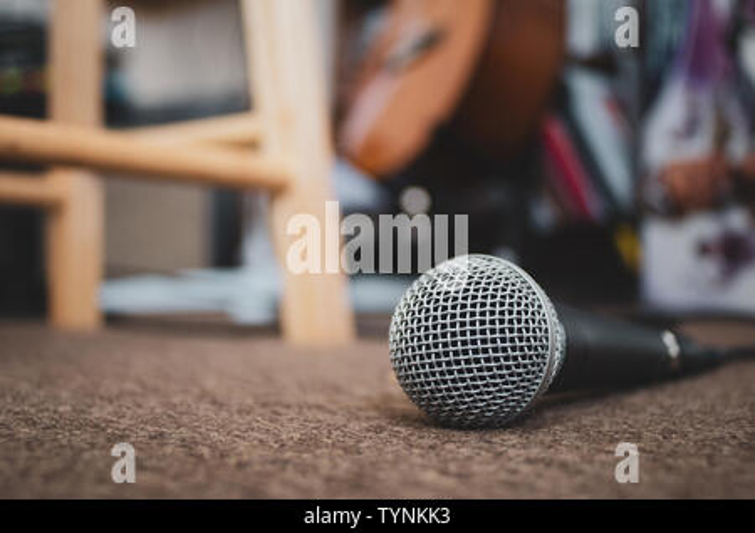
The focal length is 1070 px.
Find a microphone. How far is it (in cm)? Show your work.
Pixel: (514, 346)
Endpoints: (390, 336), (722, 359)
Span in pixels = sqrt((722 - 390)**2 + (359 - 336)**2) = 333 px
Real span ~ 12.0 cm
Depth = focal length * real span / span in pixels = 1070 * 12.0 / 333 = 38.6 cm
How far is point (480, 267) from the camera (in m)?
0.394
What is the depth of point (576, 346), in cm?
41.3
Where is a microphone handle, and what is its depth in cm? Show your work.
Pixel: (623, 352)
Endpoints: (566, 349), (722, 357)
Span in pixels = sqrt((722 - 566)**2 + (357 - 349)**2) = 156 px
Real span ~ 6.5 cm
Depth = focal length * real span / span in pixels = 1070 * 6.5 / 156 = 44.6 cm
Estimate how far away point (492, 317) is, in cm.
37.8
